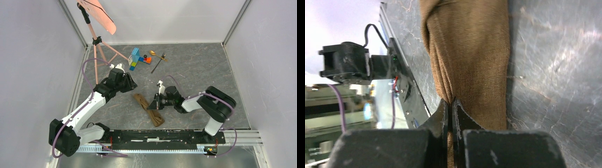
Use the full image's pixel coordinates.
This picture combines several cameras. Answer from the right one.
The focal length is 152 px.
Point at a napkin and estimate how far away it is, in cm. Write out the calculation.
Location: (469, 52)
Edge pixels: (431, 64), (507, 64)
Apparent span = 507 - 431 = 76 px
Physical span: about 6.9 cm
Distance from the camera = focal length * physical span / apparent span = 152 * 6.9 / 76 = 13.8 cm
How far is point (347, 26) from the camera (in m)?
0.563
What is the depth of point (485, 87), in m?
0.140
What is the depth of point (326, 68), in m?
0.298
